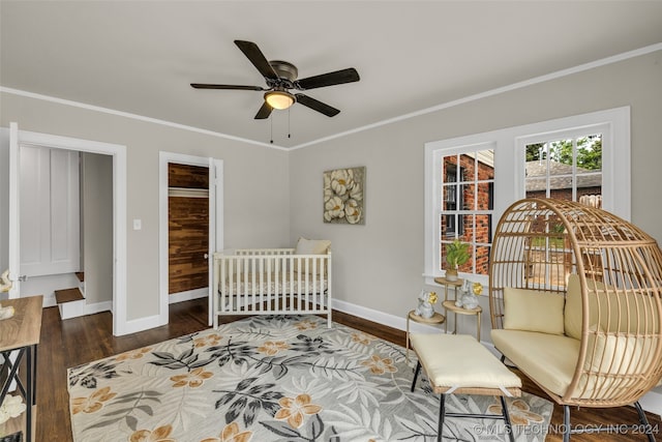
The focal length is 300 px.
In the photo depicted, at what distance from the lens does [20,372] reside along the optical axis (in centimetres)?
247

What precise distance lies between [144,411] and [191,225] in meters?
3.28

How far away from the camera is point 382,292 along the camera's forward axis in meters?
3.66

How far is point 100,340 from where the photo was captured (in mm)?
3178

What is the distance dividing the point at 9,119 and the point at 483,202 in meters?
4.52

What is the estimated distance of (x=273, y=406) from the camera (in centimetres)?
206

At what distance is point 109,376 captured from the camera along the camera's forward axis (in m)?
2.45

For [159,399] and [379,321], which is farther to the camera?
[379,321]

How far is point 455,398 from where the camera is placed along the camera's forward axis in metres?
2.19

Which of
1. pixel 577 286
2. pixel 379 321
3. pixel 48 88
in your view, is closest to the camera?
pixel 577 286

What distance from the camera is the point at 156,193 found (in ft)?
11.7

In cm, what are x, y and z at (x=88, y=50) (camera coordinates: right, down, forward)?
(-170, -119, 208)

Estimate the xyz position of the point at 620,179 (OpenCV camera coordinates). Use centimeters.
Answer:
(209, -30, 215)

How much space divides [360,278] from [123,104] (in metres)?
3.30

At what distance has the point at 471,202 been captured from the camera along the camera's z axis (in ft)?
10.0

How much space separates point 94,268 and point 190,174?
1.85 m

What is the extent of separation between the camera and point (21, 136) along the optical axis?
108 inches

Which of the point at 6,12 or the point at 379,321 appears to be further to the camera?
the point at 379,321

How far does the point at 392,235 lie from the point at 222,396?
92.3 inches

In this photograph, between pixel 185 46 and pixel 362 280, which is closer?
pixel 185 46

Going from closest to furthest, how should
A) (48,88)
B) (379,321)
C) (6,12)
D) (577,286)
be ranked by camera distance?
(6,12), (577,286), (48,88), (379,321)

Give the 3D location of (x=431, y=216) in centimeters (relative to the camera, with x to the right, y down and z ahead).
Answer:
(109, -4, 321)

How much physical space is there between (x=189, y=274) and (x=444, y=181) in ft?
13.4
